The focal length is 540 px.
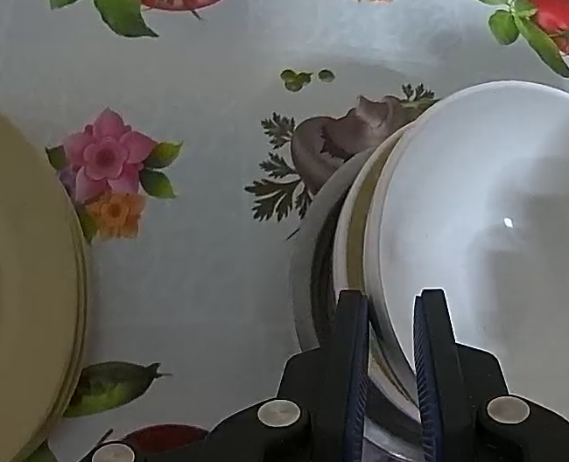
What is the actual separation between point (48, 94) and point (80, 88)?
15 mm

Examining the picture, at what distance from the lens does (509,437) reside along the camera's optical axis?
71mm

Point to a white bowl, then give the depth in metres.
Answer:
(528, 214), 0.170 metres

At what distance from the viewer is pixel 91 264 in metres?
0.204

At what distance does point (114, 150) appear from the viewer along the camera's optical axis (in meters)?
0.219

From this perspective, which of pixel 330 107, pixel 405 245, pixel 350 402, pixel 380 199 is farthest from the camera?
pixel 330 107

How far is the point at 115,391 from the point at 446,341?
14.2cm

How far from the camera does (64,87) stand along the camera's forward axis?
22.2 centimetres

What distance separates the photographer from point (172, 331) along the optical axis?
0.668ft

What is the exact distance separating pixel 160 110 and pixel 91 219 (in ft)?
0.185

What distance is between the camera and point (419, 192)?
0.152 m

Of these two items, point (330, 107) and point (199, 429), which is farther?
point (330, 107)

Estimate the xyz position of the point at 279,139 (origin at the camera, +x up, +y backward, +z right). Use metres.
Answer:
(0.040, -0.235, -0.002)

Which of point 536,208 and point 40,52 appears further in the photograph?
point 40,52

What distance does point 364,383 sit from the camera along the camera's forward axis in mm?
95

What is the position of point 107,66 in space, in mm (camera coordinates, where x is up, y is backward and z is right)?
(72, -229, -83)

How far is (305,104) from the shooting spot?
242mm
